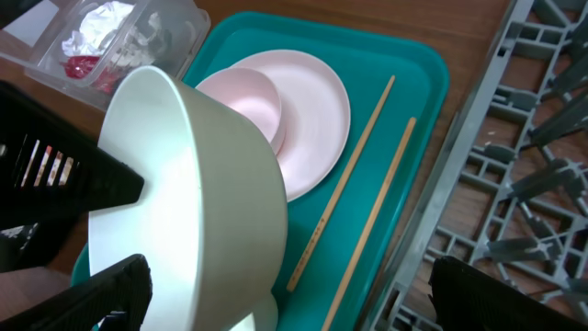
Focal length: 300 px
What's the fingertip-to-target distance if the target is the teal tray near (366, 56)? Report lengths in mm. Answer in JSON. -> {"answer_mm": 298}
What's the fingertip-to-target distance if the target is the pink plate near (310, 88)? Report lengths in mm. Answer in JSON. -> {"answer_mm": 269}
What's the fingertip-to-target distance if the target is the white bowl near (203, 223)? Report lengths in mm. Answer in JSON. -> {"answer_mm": 32}
